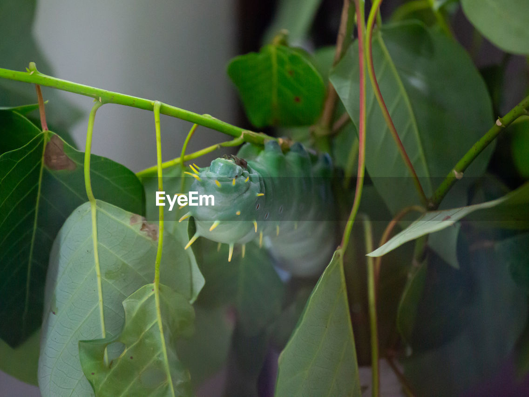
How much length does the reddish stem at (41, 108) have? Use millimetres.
12 millimeters.
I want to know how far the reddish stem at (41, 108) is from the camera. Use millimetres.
117 millimeters.
